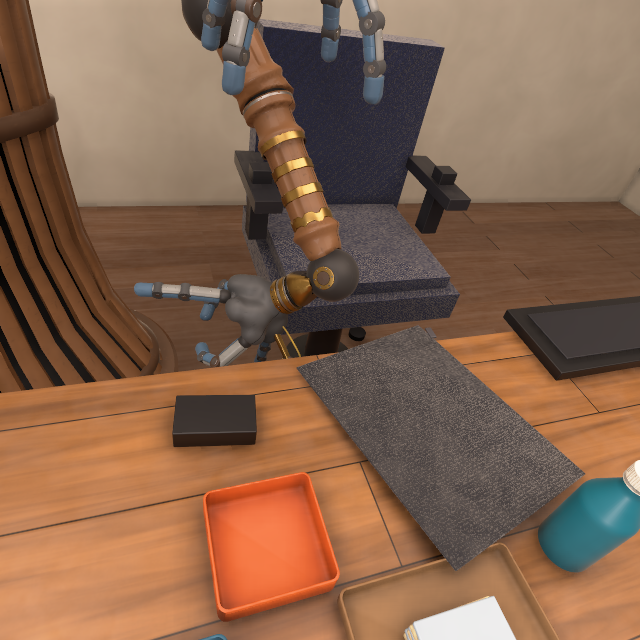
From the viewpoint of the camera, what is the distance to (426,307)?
1.31m

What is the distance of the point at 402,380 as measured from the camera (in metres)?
0.76

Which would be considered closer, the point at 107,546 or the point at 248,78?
the point at 107,546

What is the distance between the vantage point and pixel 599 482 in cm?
53.0

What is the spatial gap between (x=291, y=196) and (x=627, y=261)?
2.88 m

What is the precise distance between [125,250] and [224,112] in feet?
2.65

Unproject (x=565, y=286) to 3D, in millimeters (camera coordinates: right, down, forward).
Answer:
(1320, -180, 2517)

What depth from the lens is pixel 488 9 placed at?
7.488 ft

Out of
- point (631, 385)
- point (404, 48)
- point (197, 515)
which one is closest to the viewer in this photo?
point (197, 515)

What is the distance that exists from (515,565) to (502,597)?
0.04 m

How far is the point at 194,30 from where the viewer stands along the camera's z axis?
658 mm

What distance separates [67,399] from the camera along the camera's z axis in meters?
0.65

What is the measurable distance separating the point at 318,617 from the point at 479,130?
2.81 metres

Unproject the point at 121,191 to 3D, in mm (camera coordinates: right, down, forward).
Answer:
(-996, -645, 2349)

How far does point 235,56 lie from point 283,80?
26.0 centimetres

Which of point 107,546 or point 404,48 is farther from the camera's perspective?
point 404,48

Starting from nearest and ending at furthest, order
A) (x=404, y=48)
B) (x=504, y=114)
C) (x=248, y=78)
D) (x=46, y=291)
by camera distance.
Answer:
1. (x=248, y=78)
2. (x=46, y=291)
3. (x=404, y=48)
4. (x=504, y=114)

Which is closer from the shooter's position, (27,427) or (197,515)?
(197,515)

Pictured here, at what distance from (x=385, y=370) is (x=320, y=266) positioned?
212 millimetres

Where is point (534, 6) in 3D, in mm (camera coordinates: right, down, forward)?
(1072, -1567, 2340)

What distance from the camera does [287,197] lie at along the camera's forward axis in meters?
0.70

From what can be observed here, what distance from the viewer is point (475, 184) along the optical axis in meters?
3.00

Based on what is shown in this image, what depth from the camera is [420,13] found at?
2.20 meters
